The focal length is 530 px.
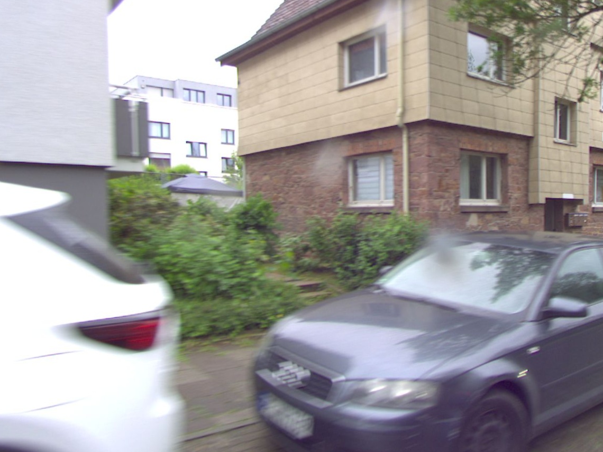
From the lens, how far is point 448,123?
10.7 meters

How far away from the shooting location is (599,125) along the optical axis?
13985 mm

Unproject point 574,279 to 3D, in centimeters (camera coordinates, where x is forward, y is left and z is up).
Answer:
(401, -221, -42)

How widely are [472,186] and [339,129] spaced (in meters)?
3.40

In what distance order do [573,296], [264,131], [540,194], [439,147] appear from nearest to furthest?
[573,296] < [439,147] < [540,194] < [264,131]

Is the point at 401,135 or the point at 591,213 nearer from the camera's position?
the point at 401,135

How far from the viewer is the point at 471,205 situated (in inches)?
435

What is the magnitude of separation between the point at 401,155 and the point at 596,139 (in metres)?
6.80

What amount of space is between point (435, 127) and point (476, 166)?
13.1 feet

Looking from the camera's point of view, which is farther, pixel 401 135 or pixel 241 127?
pixel 241 127

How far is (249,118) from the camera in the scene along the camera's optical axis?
1634cm

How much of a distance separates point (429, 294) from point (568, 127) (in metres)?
11.1

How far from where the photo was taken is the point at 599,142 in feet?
45.8

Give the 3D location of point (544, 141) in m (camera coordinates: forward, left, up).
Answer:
(12.20, -5.92, 1.99)

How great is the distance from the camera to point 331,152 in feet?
42.9

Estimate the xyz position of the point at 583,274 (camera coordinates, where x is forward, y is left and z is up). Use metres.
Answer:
(3.99, -2.27, -0.37)

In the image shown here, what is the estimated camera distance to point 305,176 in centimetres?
1414

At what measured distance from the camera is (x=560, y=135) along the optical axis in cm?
1400

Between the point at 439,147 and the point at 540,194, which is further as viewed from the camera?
the point at 540,194

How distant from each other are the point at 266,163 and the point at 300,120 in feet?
7.47

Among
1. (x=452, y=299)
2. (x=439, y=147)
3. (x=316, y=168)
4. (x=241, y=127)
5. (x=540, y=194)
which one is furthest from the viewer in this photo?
(x=241, y=127)

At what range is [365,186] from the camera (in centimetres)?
1250

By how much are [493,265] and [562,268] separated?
4.56 ft
